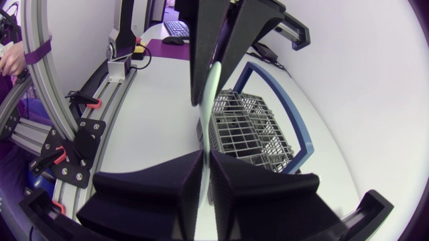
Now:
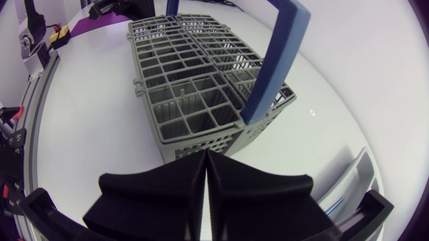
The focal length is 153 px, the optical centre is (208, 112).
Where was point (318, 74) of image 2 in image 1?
[336, 147]
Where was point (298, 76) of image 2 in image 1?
[319, 148]
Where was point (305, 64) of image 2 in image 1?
[328, 137]
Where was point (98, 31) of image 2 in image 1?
[172, 61]
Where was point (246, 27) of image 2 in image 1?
[290, 95]
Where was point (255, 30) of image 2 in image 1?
[296, 100]
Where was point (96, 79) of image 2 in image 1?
[175, 110]
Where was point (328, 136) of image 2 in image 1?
[326, 197]
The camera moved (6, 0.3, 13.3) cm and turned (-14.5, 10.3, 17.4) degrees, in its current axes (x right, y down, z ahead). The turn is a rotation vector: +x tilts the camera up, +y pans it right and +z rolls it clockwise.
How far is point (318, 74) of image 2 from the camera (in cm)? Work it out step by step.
Match in image 1: (336, 147)
Lens distortion: too large to triangulate
Depth ≈ 47.0 cm
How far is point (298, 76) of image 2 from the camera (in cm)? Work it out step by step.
Match in image 1: (319, 148)
Lens distortion: too large to triangulate
Depth ≈ 41.2 cm
